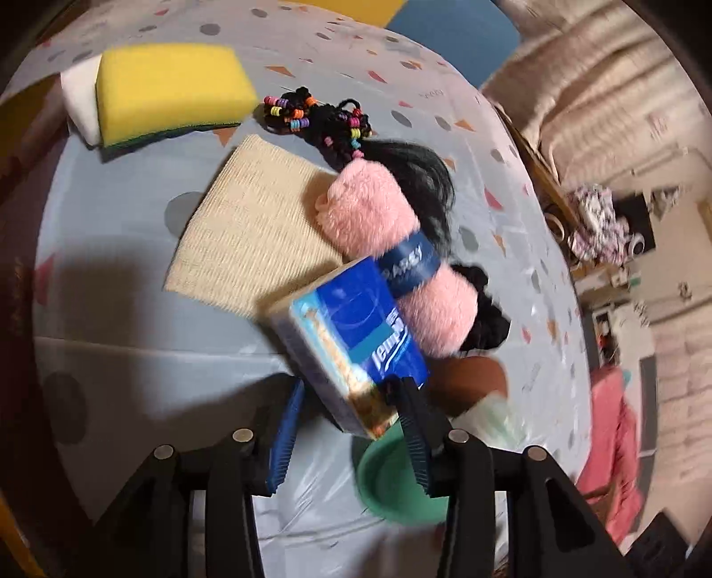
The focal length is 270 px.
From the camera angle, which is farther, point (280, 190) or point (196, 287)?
point (280, 190)

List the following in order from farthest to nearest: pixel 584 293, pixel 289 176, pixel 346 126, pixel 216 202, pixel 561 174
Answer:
pixel 584 293 → pixel 561 174 → pixel 346 126 → pixel 289 176 → pixel 216 202

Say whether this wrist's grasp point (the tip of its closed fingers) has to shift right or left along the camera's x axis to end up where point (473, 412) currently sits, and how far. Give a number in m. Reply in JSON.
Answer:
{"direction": "right", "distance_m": 0.061}

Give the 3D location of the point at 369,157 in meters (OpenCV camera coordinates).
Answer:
(0.014, -0.108, 0.171)

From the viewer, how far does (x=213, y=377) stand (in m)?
0.10

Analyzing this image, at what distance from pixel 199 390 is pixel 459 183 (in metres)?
0.32

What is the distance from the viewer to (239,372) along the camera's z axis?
11.2 cm

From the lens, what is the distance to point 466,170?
302 mm

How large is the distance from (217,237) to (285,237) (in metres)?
0.03

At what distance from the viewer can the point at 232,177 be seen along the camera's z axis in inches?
4.71

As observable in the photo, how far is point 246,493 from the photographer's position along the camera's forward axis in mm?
54

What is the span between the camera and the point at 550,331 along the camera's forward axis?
0.31 metres

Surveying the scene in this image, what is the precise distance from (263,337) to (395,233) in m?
0.08

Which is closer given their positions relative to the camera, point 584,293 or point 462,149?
point 462,149

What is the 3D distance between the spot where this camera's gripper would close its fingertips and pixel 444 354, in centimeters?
6.5

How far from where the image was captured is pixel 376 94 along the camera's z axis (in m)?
0.26

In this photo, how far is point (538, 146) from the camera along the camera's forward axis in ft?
2.44

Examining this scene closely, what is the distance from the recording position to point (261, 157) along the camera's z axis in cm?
12.9

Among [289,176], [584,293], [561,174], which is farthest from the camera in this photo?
[584,293]

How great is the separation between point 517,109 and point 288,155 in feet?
3.60

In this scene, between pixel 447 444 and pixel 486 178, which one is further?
pixel 486 178

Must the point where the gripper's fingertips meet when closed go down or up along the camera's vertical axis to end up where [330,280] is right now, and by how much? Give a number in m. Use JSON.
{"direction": "up", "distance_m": 0.047}

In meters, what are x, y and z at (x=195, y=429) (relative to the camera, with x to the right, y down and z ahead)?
(-0.065, 0.050, 0.094)

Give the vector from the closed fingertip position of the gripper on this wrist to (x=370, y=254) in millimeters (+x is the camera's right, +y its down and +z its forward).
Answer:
(11, -64, 11)

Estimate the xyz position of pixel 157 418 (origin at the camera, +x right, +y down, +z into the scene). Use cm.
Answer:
(-7.9, 4.5, 8.6)

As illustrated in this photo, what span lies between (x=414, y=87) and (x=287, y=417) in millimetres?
473

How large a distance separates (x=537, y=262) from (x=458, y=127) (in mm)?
242
